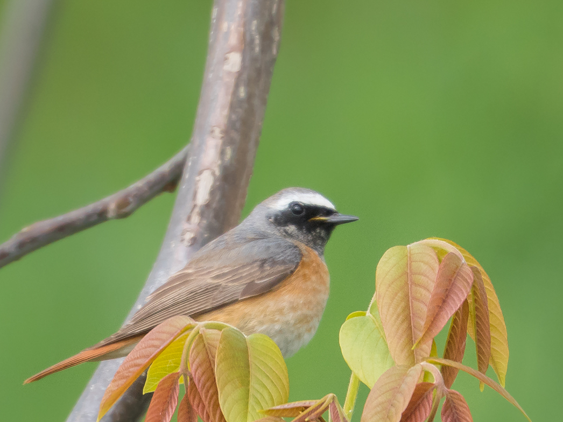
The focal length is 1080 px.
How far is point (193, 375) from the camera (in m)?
0.280
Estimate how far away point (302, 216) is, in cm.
48.5
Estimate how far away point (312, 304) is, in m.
0.430
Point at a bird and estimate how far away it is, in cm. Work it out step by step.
Location: (245, 279)
Edges: (27, 381), (356, 219)
Size in pixels = sqrt((356 - 27)^2 + (381 - 219)^2) = 367 px
Physical size: about 14.6 cm
Distance from the camera = focal length * physical size / size in pixels = 1080 * 14.6 / 367 = 43.0 cm
